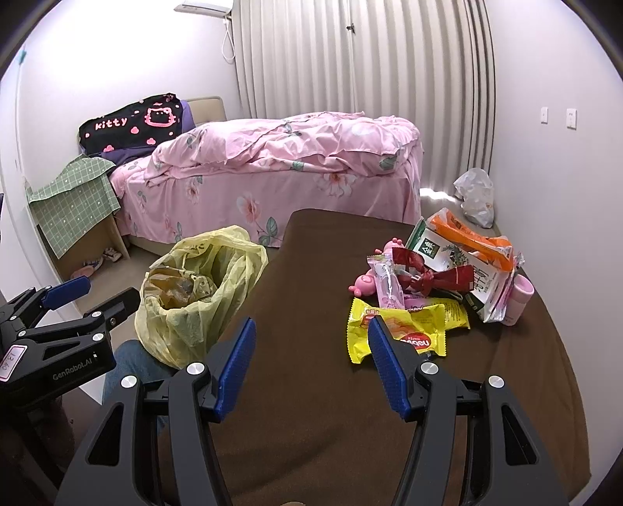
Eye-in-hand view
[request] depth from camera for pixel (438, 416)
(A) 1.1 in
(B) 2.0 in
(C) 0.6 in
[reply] B
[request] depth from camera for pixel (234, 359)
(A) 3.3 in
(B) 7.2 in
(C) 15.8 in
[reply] A
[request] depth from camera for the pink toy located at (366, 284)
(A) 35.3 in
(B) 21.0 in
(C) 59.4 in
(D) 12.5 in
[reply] D
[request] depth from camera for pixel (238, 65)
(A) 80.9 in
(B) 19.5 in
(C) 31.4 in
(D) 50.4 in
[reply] A
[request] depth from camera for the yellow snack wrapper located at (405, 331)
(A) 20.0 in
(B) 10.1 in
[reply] B
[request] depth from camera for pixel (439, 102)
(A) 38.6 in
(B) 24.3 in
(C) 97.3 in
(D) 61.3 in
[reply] D
